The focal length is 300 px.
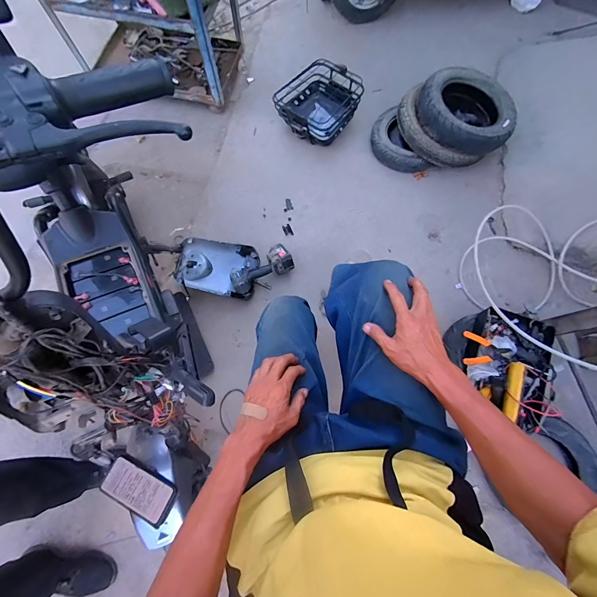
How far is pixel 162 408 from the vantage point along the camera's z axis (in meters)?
0.56

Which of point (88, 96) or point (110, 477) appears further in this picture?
point (110, 477)

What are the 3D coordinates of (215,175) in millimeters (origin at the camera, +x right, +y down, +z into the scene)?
(-364, -538, 1333)

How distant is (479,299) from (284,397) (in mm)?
937

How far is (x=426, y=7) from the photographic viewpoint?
1363mm

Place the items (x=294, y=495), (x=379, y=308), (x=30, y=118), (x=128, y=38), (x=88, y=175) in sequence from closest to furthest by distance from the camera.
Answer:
(x=30, y=118), (x=294, y=495), (x=379, y=308), (x=88, y=175), (x=128, y=38)

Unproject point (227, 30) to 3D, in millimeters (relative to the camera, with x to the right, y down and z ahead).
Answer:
(-355, -1337, 1521)

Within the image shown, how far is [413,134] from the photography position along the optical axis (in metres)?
1.17

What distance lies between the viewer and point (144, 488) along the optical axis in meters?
0.66

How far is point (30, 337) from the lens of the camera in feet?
1.31

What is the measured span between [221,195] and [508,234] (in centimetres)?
116.2

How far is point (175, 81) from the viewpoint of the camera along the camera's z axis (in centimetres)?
134.3

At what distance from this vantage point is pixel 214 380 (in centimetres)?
109.2

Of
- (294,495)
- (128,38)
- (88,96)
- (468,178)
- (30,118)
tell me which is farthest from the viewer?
(128,38)

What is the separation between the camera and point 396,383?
1.678 feet

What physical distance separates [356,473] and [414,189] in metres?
1.16

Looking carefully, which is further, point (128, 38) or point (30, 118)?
point (128, 38)

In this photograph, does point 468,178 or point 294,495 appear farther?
point 468,178

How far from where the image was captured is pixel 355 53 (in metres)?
1.52

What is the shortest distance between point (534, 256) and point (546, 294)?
14.5 cm

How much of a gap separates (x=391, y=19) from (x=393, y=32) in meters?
0.05

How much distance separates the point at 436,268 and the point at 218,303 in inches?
33.30

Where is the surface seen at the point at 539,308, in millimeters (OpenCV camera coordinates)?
(882, 35, 1115)
